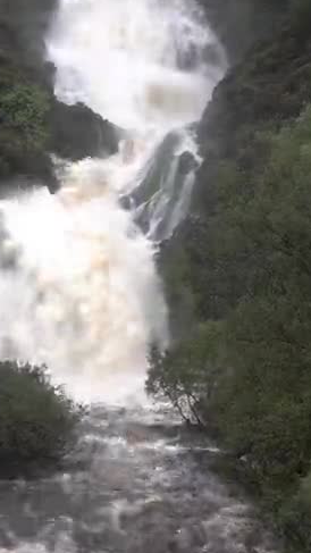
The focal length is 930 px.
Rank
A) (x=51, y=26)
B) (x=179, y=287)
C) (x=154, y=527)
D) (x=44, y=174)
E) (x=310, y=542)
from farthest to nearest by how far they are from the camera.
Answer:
(x=51, y=26), (x=44, y=174), (x=179, y=287), (x=154, y=527), (x=310, y=542)

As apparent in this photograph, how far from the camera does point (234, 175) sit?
815 inches

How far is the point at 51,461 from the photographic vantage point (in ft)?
63.2

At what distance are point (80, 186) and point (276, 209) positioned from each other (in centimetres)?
2389

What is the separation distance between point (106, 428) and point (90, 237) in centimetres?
1189

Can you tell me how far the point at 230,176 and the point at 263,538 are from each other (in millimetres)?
8495

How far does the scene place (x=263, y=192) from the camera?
14.8 m

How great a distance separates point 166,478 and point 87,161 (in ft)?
74.3

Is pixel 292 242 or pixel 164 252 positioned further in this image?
pixel 164 252

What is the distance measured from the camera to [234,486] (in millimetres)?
17506

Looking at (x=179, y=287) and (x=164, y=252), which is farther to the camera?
(x=164, y=252)

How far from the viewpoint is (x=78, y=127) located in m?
39.8

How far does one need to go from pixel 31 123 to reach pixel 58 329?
12.3 metres

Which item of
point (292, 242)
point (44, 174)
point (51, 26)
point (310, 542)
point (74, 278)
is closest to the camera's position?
point (310, 542)

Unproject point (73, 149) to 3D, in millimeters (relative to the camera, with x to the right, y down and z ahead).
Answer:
(-3463, -5319, 38997)

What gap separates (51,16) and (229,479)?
1626 inches

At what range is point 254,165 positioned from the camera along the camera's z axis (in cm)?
2545

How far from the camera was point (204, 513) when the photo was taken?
53.7 ft

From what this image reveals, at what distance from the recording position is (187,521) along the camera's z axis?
630 inches

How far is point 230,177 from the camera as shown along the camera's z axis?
20195 millimetres

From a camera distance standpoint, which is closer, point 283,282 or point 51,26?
point 283,282

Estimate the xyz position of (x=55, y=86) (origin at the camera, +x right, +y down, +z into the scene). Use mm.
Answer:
(-4906, -9211, 45338)

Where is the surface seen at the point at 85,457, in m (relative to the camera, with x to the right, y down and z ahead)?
(-1.49, 3.85, 19.58)
